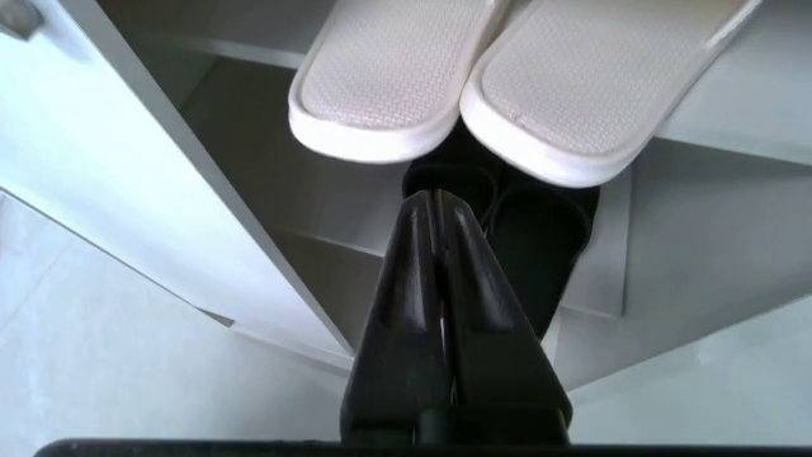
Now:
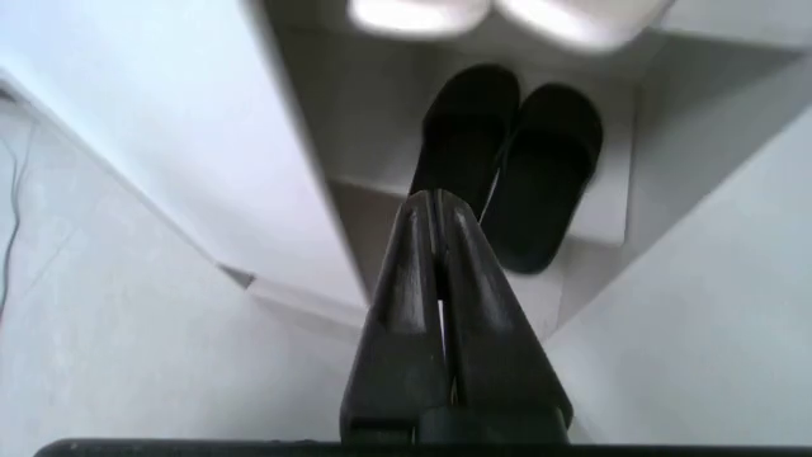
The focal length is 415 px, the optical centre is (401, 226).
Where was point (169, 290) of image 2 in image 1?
[153, 321]
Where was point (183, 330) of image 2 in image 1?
[166, 366]
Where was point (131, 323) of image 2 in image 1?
[113, 357]
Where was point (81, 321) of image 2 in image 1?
[62, 355]
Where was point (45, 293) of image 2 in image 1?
[25, 325]
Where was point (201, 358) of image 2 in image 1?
[184, 396]
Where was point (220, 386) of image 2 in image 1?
[204, 425]
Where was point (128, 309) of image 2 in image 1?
[110, 342]
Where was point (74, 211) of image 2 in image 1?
[57, 236]
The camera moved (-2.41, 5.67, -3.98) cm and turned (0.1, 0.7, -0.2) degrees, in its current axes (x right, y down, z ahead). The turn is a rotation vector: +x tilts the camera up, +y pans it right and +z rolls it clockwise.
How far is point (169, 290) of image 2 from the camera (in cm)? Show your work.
Match in image 1: (153, 321)
Lens distortion: small
With the camera's turn undone = (153, 321) rotated by (-0.1, -0.7, 0.2) degrees = (146, 322)
Parallax in y = 322 - 290 = 32 px
Pixels from centre = 322 - 226 = 96 px
Depth = (focal length * move down - pixels from centre * move ahead) / parallax = (415 * 5.67 - 96 * (-3.98)) / 32 = (2353.05 - (-382.08)) / 32 = 2735.13 / 32 = 85.5 cm
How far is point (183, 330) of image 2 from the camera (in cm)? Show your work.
Match in image 1: (166, 366)
Lens distortion: small
With the camera's turn undone = (166, 366) rotated by (-0.1, -0.7, 0.2) degrees = (159, 367)
Parallax in y = 367 - 330 = 37 px
Pixels from centre = 367 - 226 = 141 px
Depth = (focal length * move down - pixels from centre * move ahead) / parallax = (415 * 5.67 - 141 * (-3.98)) / 37 = (2353.05 - (-561.18)) / 37 = 2914.23 / 37 = 78.8 cm
